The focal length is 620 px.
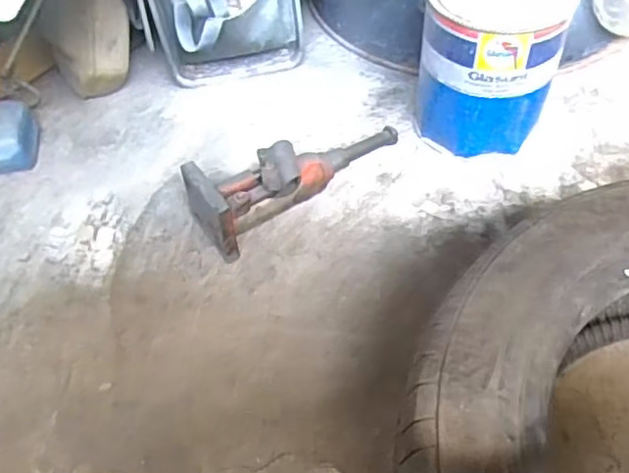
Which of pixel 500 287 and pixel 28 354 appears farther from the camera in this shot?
pixel 28 354

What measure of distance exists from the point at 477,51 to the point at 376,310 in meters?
0.304

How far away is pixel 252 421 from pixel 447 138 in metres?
0.435

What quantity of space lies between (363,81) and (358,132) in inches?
4.39

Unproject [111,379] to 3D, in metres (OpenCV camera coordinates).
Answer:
(-0.210, 0.147, 0.646)

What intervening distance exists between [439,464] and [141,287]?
438 millimetres

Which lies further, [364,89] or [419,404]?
[364,89]

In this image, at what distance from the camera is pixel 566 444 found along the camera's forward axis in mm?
589

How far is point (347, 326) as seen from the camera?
26.22 inches

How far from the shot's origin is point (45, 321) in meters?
0.688

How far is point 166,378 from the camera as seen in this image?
64.3 centimetres

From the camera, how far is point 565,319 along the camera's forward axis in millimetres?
486

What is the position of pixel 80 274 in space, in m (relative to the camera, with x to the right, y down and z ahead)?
(-0.273, 0.044, 0.730)

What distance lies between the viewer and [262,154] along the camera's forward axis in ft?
2.416

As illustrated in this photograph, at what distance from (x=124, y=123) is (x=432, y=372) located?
651 millimetres

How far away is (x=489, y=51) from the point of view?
67.6cm

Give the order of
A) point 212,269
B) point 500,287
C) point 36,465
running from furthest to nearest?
point 212,269
point 36,465
point 500,287

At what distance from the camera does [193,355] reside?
25.89 inches

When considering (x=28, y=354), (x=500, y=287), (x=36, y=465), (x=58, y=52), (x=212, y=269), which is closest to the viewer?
(x=500, y=287)

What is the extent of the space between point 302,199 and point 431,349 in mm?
344

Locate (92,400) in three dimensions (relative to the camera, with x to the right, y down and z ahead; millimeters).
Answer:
(-225, 166, 632)

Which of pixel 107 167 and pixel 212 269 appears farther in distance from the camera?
pixel 107 167

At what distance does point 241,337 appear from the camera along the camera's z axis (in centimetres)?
66.8
